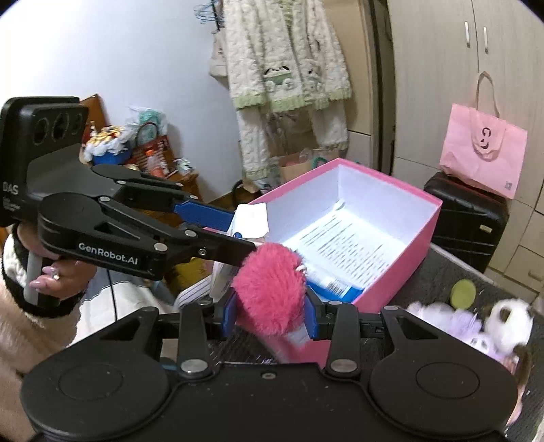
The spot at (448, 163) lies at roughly 69.3 centimeters from the camera.
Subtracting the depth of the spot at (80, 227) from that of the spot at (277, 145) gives 144.4 centimeters.
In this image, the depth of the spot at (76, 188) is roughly 13.0 centimeters.
